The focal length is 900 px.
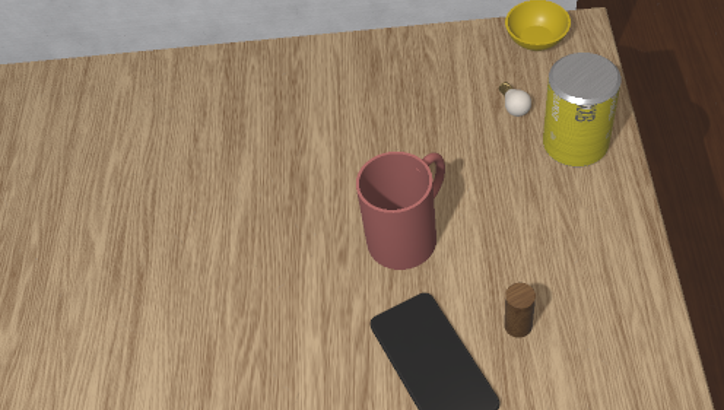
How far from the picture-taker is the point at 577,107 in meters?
0.910

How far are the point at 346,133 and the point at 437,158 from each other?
0.576ft

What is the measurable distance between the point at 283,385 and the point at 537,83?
0.474 meters

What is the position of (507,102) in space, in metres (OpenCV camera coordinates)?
(0.167, -0.118, 1.028)

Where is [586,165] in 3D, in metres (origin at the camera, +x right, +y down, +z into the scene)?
(0.248, -0.044, 0.985)

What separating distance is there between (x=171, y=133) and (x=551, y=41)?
1.533 feet

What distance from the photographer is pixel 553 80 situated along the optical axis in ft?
3.026

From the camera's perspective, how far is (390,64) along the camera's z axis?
43.85 inches

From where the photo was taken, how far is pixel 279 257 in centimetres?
96.3

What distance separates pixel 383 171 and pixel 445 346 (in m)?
0.188

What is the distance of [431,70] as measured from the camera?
1.101m

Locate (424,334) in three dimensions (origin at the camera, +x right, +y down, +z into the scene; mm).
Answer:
(61, 128, 881)

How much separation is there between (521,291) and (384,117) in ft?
1.041

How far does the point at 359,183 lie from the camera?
885 mm

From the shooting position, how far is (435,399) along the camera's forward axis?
84.0 centimetres

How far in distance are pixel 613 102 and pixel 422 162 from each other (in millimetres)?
213

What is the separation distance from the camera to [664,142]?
5.953 feet

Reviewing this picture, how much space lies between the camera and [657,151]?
5.917 ft
